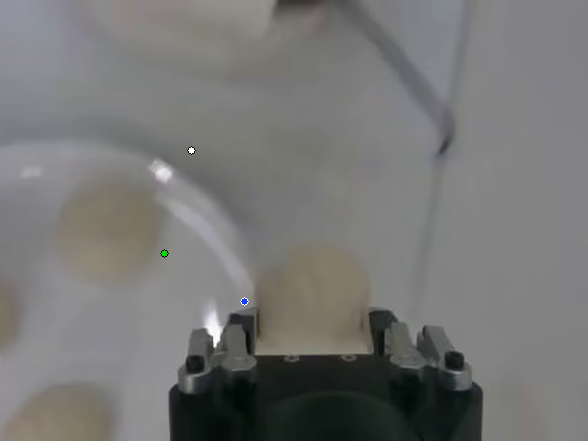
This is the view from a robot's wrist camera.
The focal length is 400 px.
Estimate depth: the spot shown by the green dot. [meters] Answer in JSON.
{"estimate_m": 0.369}
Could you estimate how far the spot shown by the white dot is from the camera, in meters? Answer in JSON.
{"estimate_m": 0.392}
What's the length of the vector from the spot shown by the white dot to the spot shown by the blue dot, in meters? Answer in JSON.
{"estimate_m": 0.160}
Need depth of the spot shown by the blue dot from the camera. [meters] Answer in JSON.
{"estimate_m": 0.398}
